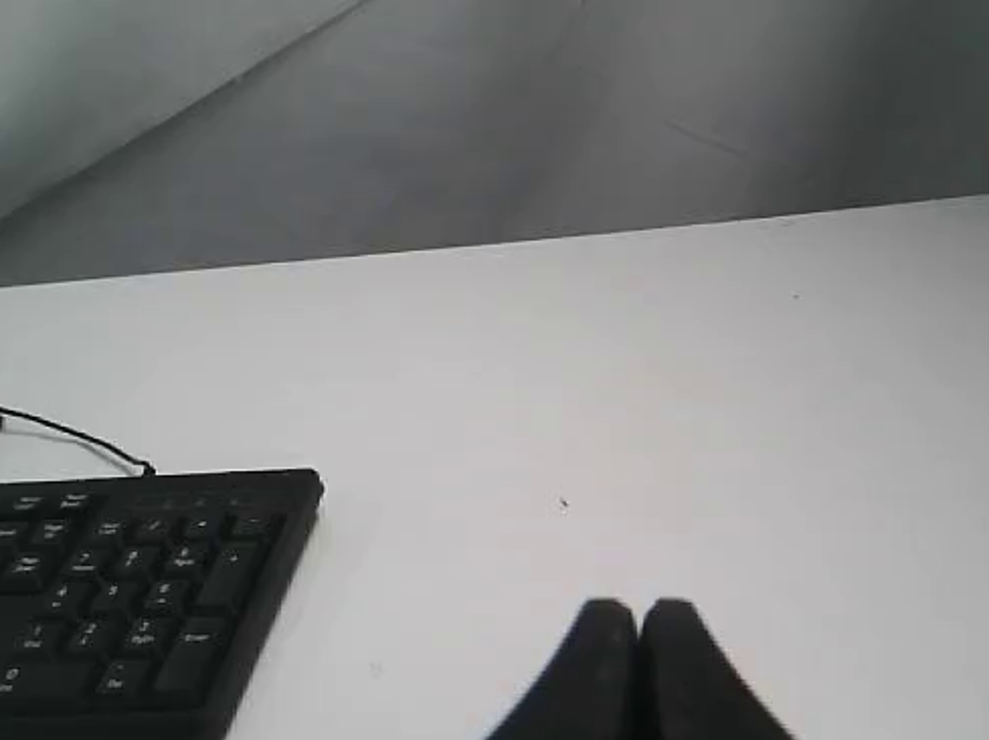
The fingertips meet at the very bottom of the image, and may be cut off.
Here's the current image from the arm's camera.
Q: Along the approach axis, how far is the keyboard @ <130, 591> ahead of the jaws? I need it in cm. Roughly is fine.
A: Close to 22 cm.
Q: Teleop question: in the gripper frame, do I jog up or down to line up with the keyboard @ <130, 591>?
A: It's down in the gripper's frame.
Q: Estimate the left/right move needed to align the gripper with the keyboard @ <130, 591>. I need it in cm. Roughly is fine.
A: I'd say 18 cm to the left.
